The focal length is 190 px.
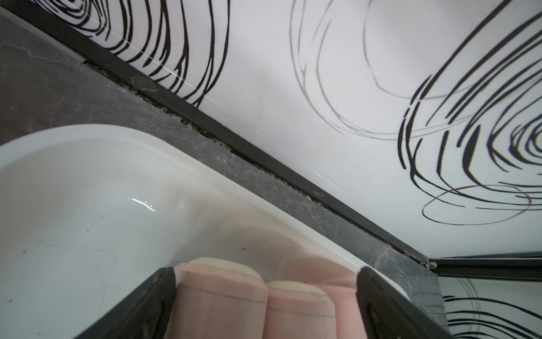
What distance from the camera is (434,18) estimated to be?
141 mm

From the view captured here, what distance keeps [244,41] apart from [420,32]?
146 millimetres

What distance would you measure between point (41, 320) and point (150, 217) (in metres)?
0.075

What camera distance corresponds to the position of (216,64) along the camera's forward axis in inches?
7.93

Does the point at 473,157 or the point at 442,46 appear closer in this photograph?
the point at 442,46

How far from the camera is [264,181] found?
0.241 m

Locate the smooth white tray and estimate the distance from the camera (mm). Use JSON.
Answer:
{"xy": [117, 190], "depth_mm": 140}

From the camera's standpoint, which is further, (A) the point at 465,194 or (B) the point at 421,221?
(B) the point at 421,221

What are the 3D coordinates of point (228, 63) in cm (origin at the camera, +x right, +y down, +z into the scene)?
(-3.9, -10.2, 19.8)

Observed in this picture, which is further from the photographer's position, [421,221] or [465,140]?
[421,221]

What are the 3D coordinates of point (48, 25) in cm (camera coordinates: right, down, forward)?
(-21.2, -13.0, 18.4)

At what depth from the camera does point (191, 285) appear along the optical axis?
9.4 centimetres

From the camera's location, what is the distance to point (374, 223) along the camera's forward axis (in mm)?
374

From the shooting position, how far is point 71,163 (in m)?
0.100

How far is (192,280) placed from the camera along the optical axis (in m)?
0.095

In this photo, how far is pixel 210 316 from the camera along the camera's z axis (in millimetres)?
88

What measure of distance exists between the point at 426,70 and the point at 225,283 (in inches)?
8.78

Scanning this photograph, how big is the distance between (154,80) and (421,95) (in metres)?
0.291
